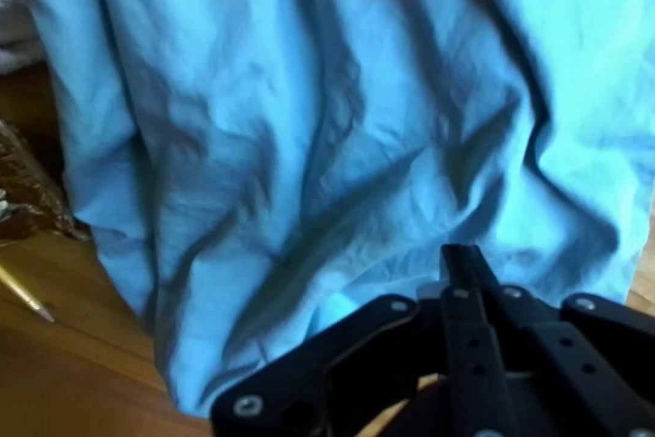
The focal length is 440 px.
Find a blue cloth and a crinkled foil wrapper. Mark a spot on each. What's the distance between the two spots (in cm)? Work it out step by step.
Blue cloth: at (306, 138), depth ≈ 21.8 cm
Crinkled foil wrapper: at (31, 210), depth ≈ 28.4 cm
Gap across the image ≈ 19.0 cm
Depth gap = 28.4 − 21.8 = 6.6 cm
Total distance = √(gap across the image² + depth gap²) = √(19.0² + 6.6²) = 20.1 cm
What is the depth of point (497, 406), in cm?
7.6
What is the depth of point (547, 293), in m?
0.240
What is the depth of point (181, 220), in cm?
24.6
